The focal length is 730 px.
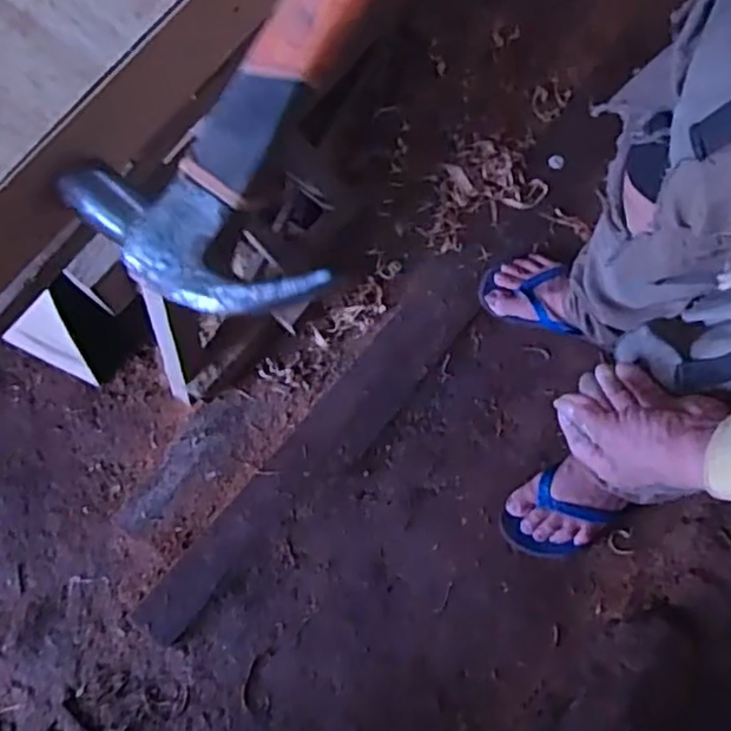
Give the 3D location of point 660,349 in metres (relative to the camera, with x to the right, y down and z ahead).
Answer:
(0.243, -0.013, 0.601)

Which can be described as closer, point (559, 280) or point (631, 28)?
point (559, 280)

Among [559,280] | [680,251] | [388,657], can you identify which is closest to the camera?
[680,251]

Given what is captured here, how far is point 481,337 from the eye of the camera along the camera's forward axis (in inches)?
45.17

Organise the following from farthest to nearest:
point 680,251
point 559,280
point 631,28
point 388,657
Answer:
point 631,28, point 559,280, point 388,657, point 680,251

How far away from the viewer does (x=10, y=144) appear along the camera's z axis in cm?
30.7

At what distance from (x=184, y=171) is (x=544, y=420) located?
2.889 ft

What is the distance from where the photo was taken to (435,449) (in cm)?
110.5

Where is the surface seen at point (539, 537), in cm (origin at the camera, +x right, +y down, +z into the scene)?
(24.0, 23.7, 100.7)

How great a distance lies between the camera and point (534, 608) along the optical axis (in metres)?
0.992

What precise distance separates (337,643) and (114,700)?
0.354m

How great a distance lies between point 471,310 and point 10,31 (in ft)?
2.922

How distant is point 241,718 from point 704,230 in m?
0.867

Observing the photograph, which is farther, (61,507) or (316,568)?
(61,507)

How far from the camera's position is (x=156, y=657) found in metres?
1.065

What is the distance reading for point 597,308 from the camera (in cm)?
101.3

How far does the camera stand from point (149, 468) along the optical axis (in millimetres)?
1175

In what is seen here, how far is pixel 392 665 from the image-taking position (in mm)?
1001

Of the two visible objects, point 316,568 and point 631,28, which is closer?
point 316,568

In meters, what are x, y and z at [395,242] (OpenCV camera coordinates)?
(0.048, -0.198, 1.170)

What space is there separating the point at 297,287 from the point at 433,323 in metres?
0.877

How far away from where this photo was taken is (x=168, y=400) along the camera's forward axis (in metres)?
1.202

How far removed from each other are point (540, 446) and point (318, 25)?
88.9cm
